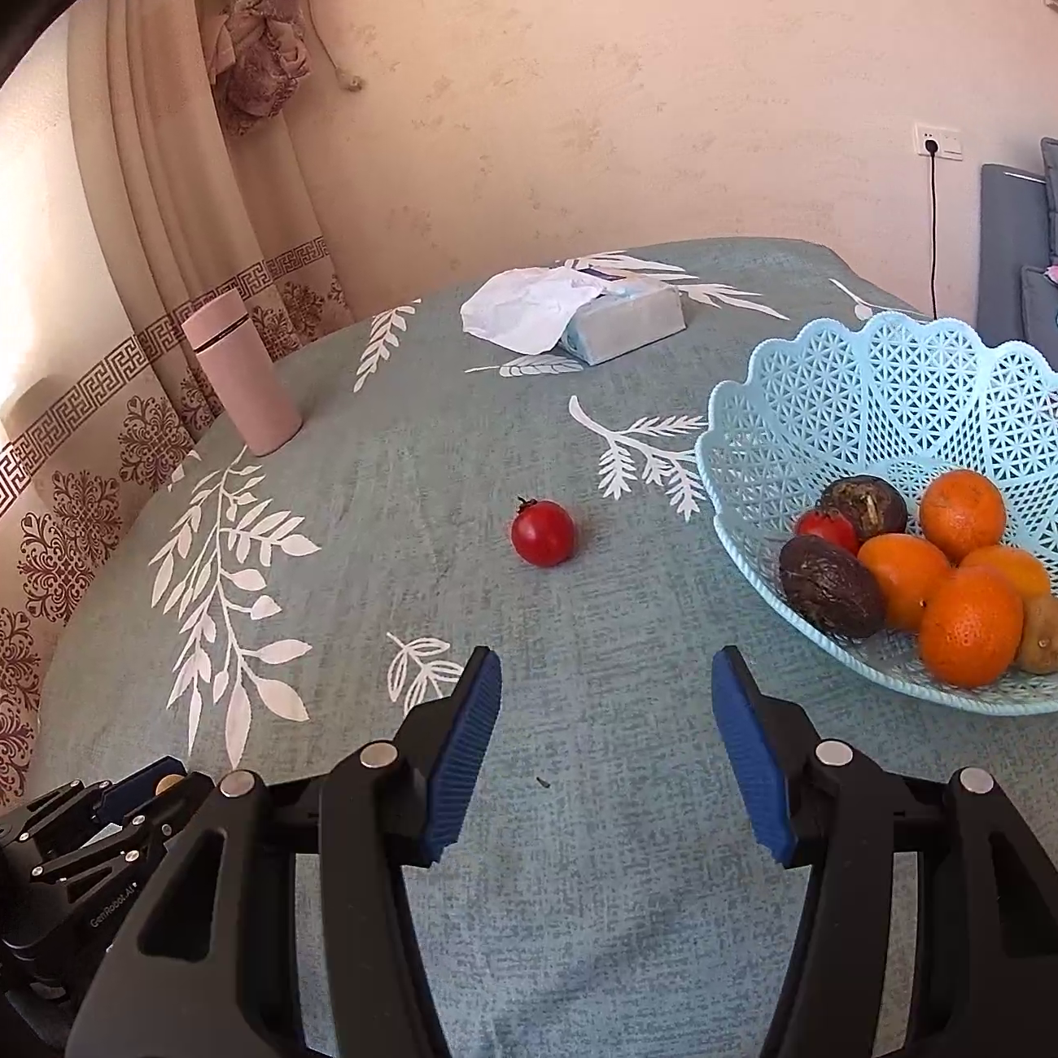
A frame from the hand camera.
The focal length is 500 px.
Dragging the dark avocado at (832, 587) to the right in the image: away from the centre or toward the centre?
Away from the centre.
If a caption for this image read 'the small red tomato at (543, 534) is on the left, the dark avocado at (832, 587) is on the right', would the caption contain an error?
No.
If the two were slid sideways, each keeping its distance from the camera, until they overlapped in the picture, which of the dark avocado at (832, 587) or the small red tomato at (543, 534) would be partly hidden?
The small red tomato.
With col = 1 - int(2 * x / width), which index would the pale blue lattice basket at (933, 391) get, column 1 or column 0?
Column 0.
